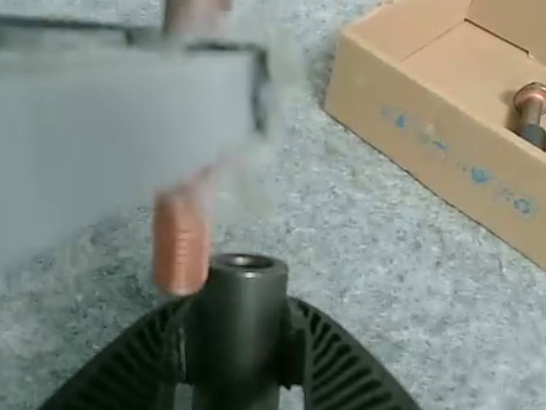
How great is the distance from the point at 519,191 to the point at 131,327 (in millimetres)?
191

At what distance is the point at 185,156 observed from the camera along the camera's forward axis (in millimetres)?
70

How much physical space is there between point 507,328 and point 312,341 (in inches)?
6.02

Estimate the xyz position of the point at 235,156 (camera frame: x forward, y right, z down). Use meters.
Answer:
(0.081, -0.005, -0.007)

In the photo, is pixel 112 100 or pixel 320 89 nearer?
pixel 112 100

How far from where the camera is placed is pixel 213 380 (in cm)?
11.5

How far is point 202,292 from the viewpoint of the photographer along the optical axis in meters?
0.115

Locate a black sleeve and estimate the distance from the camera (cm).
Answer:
(233, 342), 11.3 cm

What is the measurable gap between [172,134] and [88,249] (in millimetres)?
180

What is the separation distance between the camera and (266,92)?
8.4 centimetres

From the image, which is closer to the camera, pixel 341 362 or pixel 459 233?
pixel 341 362

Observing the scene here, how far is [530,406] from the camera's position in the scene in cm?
21.2

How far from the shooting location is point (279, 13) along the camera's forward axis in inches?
14.26

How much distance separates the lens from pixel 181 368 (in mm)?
110

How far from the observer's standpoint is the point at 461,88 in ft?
1.083

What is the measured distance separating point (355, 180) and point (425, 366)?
97 millimetres

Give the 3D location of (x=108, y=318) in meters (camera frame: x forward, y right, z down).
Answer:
(0.215, -0.063, 0.044)

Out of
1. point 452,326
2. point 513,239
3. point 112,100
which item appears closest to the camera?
point 112,100
